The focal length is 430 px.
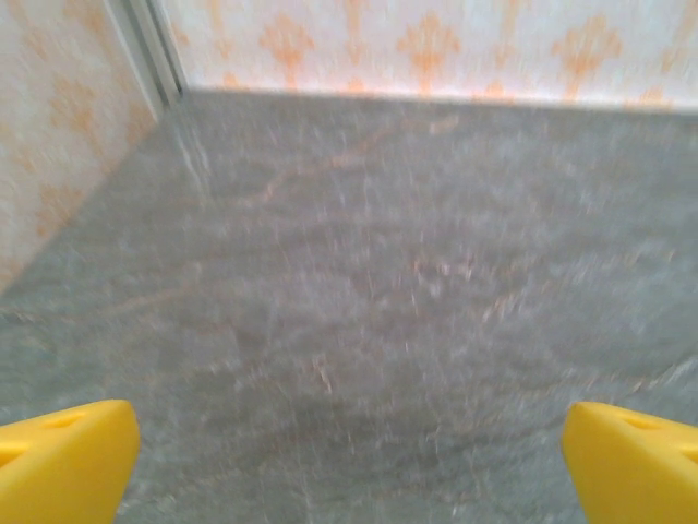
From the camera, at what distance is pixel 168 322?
257mm

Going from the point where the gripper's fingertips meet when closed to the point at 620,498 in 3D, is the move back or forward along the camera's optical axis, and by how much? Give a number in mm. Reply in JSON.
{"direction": "back", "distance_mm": 17}

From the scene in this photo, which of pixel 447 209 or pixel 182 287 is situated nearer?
pixel 182 287

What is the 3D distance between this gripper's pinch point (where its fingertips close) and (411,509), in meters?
0.117

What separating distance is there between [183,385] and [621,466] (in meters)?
0.205

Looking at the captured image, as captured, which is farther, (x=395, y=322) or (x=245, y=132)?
(x=245, y=132)

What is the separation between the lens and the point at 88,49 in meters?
0.392

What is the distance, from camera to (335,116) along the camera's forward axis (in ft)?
1.324

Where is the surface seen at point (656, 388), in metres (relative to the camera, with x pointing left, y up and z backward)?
(-0.155, -0.062, -0.210)

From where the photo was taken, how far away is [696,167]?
1.051 ft

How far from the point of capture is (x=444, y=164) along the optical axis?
0.342 meters

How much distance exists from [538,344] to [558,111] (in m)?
0.253

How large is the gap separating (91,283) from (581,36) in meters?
0.445

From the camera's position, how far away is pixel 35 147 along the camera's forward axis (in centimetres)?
35.1

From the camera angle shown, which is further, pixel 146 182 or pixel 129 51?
pixel 129 51

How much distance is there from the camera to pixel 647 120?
1.200 ft

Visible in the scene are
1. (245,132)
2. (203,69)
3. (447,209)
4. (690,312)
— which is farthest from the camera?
(203,69)

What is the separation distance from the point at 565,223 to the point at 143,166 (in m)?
0.339

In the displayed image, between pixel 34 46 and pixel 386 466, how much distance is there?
0.404m

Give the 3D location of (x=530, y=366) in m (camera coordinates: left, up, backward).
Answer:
(-0.097, -0.054, -0.222)

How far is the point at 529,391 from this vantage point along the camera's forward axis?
213mm

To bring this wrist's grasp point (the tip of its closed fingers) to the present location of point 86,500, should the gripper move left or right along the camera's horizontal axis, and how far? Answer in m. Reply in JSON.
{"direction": "left", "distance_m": 0.048}

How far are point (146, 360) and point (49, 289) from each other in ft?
0.327

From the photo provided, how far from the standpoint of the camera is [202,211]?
32.3 cm

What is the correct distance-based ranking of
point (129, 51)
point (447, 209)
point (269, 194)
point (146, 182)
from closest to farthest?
point (447, 209) < point (269, 194) < point (146, 182) < point (129, 51)

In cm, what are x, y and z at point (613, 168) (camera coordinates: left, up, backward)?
(-20.6, 7.2, -32.5)

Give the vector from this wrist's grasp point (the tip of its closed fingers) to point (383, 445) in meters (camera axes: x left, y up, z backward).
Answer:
(-0.017, -0.051, -0.107)
